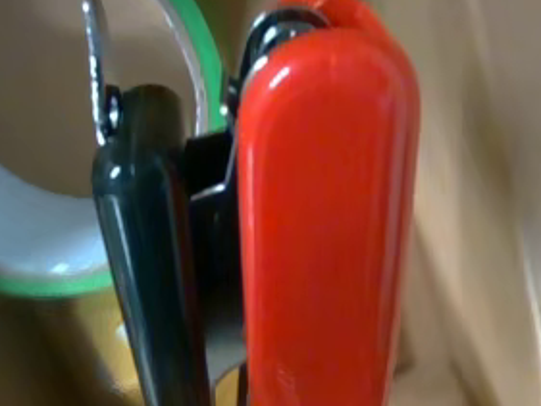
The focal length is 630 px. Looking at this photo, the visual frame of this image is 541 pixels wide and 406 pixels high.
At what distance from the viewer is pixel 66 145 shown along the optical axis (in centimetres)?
18.8

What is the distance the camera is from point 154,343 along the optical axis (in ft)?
0.212

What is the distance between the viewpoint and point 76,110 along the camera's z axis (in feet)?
0.608

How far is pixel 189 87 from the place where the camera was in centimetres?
17.7

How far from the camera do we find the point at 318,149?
5.3cm

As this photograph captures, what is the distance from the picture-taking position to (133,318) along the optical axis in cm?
6.5

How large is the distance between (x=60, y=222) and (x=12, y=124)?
0.035 meters

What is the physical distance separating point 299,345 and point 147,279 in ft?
0.054

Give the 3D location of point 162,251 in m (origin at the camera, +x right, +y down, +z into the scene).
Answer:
(-0.011, 0.005, 0.062)

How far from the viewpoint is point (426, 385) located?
219mm

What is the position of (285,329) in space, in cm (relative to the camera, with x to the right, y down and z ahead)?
(0.2, 1.2, 6.0)

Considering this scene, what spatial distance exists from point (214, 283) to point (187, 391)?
1.3 cm

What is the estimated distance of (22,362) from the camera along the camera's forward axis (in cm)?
19.8

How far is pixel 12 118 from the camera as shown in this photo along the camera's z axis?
18.5 cm

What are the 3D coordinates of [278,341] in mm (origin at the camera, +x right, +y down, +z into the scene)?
(1, 14, 60)
